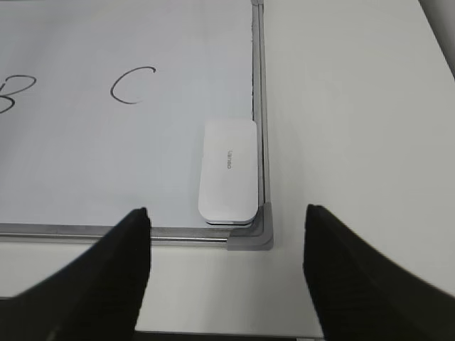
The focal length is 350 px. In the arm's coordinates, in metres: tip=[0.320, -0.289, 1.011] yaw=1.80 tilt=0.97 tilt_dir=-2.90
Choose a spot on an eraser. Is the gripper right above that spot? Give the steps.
Eraser: pixel (227, 170)
Where the gripper would land: (226, 319)
Gap right in the image ≈ 0.004 m
Gap up in the image ≈ 0.144 m
Image right, in the arm's axes = (cos(yaw), sin(yaw)) = (cos(1.80), sin(1.80)) = (-0.227, 0.974)
Image up, in the arm's axes = (-sin(yaw), cos(yaw)) = (-0.974, -0.227)
Move = gap right * image right + gap up * image up = 0.004 * (-0.227, 0.974) + 0.144 * (-0.974, -0.227) = (-0.141, -0.029) m
New position = tip + move = (0.320, -0.289) + (-0.141, -0.029) = (0.179, -0.318) m
Length of the move = sqrt((-0.141)^2 + (-0.029)^2) = 0.144 m
Lined up (within 0.02 m)? 0.144 >= 0.02, so no
